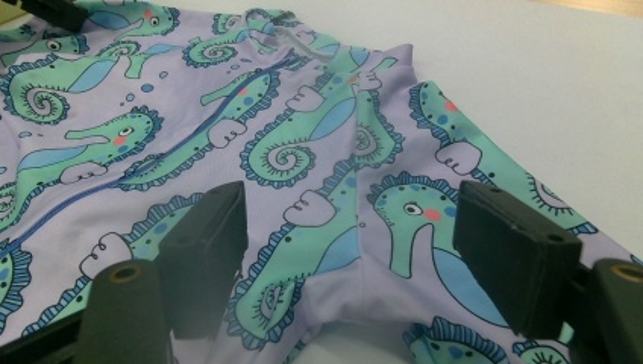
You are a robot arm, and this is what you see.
- So how much further back is the point at column 243, row 93 than the point at column 181, row 226, then (millimetres)? Roughly is fine.
- Estimated 143 mm.
- Of the point at column 464, row 170 and the point at column 640, row 97, which one is farther from the camera?
- The point at column 640, row 97 is the more distant one.
- Work out how far the sleeve fabric at column 349, row 220 is from the point at column 181, row 226. Report lengths in millimetres. Roughly is fine.
- ~91 mm
- Tell me how far into the scene the sleeve fabric at column 349, row 220 sits, measured from the camera. Report lengths in millimetres. Roughly is fine.
- 153 mm or so.
- Okay, the point at column 530, row 44 versus the point at column 184, row 188: which one's closer to the camera?
- The point at column 184, row 188 is the nearer one.
- The point at column 536, row 119 — depth (millimetres)? Roughly is fine.
- Roughly 202 mm.
- If you stretched a string from the point at column 243, row 93 straight to the point at column 640, row 97, how long would it be (millimetres)? Roughly is fine.
- Looks like 254 mm.
